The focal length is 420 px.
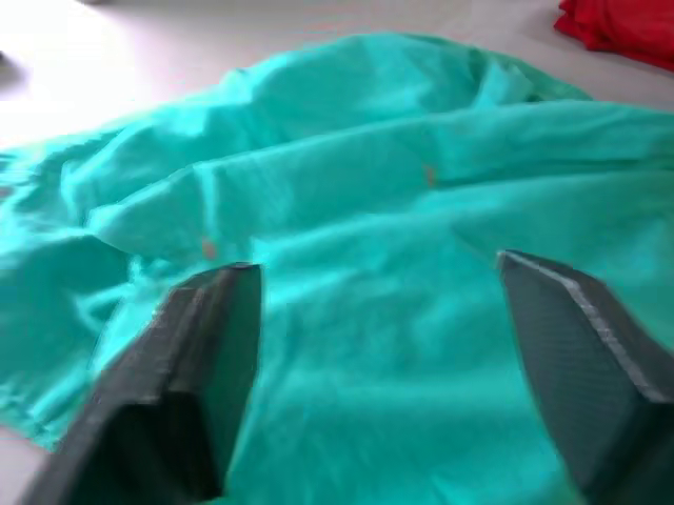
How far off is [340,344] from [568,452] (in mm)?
93

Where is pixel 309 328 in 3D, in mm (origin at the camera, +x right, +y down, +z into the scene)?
(-11, 30, 159)

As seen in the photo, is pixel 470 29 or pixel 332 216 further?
pixel 470 29

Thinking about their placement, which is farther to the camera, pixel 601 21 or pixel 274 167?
pixel 601 21

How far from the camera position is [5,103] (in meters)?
0.252

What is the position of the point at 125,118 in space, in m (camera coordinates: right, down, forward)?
(-0.121, -0.076, 0.235)

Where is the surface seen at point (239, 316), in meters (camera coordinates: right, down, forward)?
(-0.018, 0.012, 0.077)

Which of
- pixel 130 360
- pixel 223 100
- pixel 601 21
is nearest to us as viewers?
pixel 130 360

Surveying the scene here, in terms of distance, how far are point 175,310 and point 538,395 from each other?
7.1 centimetres

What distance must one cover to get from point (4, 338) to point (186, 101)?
156mm

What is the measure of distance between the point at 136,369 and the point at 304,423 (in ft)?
0.281

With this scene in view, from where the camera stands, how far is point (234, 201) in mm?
194

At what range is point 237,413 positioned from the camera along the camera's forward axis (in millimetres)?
73

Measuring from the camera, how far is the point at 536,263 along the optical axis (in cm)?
8.7

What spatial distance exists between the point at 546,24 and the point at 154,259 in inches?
15.85

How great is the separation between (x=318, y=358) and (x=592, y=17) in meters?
0.377

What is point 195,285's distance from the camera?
0.077 meters

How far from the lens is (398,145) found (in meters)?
0.210

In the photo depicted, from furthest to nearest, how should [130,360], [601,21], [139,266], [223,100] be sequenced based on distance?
[601,21]
[223,100]
[139,266]
[130,360]

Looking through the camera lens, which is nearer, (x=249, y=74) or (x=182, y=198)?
(x=182, y=198)

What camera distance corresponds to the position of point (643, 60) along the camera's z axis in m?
0.339

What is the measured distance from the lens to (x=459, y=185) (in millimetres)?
213

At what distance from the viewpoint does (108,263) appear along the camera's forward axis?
0.598ft
